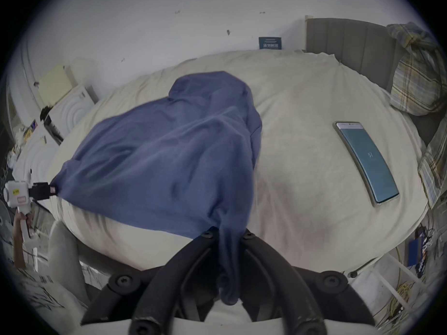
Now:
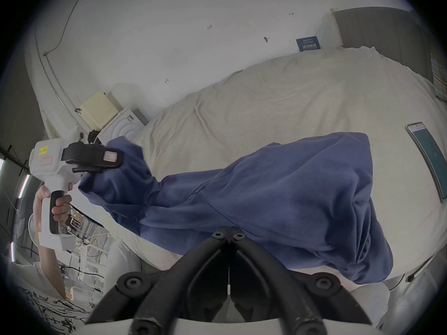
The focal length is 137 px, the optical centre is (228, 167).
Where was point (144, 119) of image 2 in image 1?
[95, 97]
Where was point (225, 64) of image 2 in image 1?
[182, 51]
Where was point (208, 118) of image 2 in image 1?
[141, 102]
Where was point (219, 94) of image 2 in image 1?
[162, 79]
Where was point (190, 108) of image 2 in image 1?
[134, 90]
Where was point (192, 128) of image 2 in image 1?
[126, 111]
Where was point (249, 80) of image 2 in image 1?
[193, 69]
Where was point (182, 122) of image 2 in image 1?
[121, 104]
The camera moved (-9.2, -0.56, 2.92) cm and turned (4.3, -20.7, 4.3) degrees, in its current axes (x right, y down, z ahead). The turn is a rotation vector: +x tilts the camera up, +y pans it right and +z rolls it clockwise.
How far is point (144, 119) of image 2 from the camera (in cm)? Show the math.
Same point in image 1: (95, 97)
Lens distortion: too large to triangulate
Depth ≈ 154.0 cm
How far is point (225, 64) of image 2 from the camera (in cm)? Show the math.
Same point in image 1: (182, 51)
Lens distortion: too large to triangulate
Depth ≈ 92.2 cm
